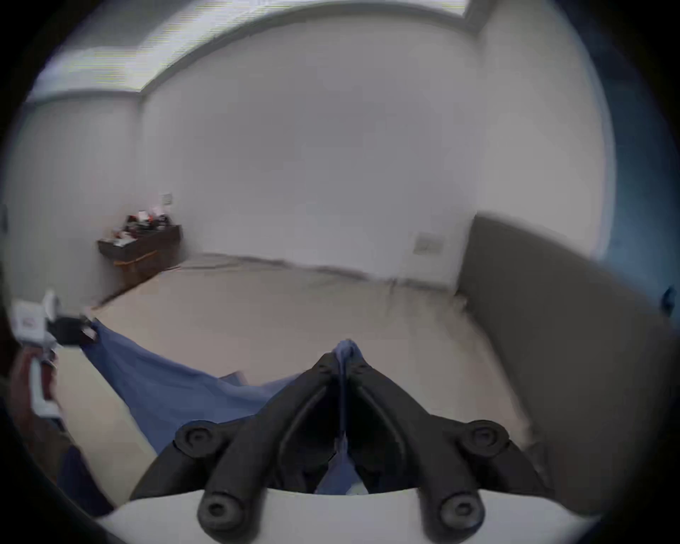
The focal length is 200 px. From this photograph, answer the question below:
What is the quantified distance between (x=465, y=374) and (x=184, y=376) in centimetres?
95.6

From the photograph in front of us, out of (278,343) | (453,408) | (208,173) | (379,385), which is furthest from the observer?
(208,173)

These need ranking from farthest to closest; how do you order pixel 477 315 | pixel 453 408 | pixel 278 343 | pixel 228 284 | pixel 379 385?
pixel 228 284, pixel 477 315, pixel 278 343, pixel 453 408, pixel 379 385

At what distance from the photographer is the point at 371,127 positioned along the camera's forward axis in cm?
95.2

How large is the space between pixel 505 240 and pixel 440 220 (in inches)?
18.02

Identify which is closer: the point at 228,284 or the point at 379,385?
the point at 379,385

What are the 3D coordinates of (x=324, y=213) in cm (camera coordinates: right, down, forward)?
(-9.1, -36.0, 119.5)

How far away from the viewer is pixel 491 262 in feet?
2.571

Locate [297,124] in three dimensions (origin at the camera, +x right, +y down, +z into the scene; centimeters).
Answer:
(-25.8, -90.5, 100.2)

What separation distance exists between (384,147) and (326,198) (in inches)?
18.21

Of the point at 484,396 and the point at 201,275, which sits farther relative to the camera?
the point at 201,275

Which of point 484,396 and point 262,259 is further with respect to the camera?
point 262,259

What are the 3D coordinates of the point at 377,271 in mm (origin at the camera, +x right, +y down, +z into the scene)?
(240, -5, 1282)

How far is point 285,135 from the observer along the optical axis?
40.93 inches

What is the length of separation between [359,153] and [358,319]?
0.911 metres

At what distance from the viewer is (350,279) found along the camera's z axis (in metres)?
1.300

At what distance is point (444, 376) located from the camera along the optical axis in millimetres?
588

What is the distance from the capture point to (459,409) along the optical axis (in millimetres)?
453

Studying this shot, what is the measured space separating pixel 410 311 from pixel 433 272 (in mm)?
393

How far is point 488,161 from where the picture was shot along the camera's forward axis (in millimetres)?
876

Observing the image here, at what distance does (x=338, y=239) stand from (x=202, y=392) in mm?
1060

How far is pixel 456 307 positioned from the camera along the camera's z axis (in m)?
1.011

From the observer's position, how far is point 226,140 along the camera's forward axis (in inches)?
42.76
